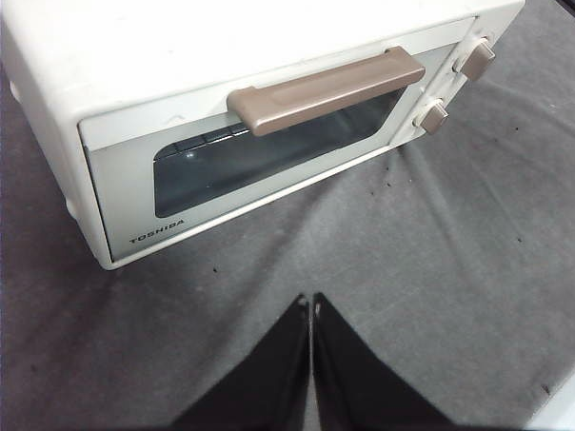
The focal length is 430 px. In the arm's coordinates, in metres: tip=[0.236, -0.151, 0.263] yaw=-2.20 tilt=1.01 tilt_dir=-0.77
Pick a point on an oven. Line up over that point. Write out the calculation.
Oven: at (237, 31)
Spot straight below the gripper: (238, 429)
Gap right in the picture ≈ -0.036 m
Gap up in the picture ≈ 0.160 m
Picture right, in the arm's axes = (cos(yaw), sin(yaw)) = (cos(-2.20), sin(-2.20)) = (-0.589, -0.808)
Picture up, in the arm's axes = (-sin(yaw), cos(yaw)) = (0.808, -0.589)
Move = gap right × picture right + gap up × picture up = -0.036 × (-0.589, -0.808) + 0.160 × (0.808, -0.589) = (0.150, -0.065) m
Goal = tip + move = (0.236, -0.151) + (0.150, -0.065) = (0.386, -0.216) m
Distance to move = √(0.150² + (-0.065)²) = 0.163 m
Lined up before moving (within 0.02 m)? 0.163 ≥ 0.02, so no
